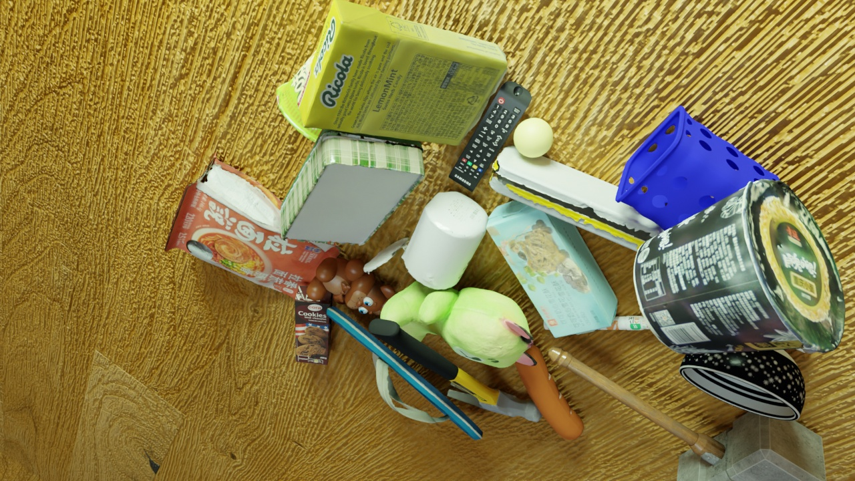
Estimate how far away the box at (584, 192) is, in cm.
62.8
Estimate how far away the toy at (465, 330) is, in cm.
77.4
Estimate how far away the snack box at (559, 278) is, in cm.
70.1
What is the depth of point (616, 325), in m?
0.734
